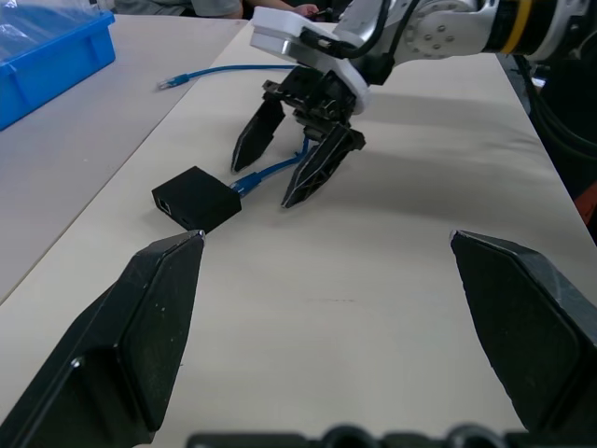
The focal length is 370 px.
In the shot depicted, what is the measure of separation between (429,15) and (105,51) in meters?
0.435

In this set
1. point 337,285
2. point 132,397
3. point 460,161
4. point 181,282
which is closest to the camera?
point 132,397

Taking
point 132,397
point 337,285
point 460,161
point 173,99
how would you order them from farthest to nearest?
point 173,99
point 460,161
point 337,285
point 132,397

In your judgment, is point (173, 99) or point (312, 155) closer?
point (312, 155)

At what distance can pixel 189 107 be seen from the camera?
41.8 centimetres

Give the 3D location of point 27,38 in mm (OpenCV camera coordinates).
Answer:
(-319, -219, 429)

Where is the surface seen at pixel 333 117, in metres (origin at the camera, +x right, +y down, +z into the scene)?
(0.028, -0.084, 0.288)

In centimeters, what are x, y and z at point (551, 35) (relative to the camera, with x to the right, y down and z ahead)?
(19.2, -14.3, 27.5)

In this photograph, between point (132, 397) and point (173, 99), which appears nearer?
point (132, 397)

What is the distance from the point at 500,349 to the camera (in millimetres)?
79

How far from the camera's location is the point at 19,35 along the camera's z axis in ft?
1.387

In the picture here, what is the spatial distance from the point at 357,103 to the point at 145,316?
0.265 metres

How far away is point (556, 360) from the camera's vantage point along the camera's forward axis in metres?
0.063

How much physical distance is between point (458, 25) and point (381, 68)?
64 mm

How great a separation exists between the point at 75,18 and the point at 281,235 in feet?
1.542

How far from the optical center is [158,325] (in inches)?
2.76

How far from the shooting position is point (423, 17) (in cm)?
28.4

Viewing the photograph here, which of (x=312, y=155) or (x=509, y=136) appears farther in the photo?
(x=509, y=136)

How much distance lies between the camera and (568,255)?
0.844ft

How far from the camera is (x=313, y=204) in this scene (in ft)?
0.968

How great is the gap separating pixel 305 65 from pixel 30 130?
12.30 inches

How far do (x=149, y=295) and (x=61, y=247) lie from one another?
0.248m

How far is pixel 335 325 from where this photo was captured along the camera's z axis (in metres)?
0.219
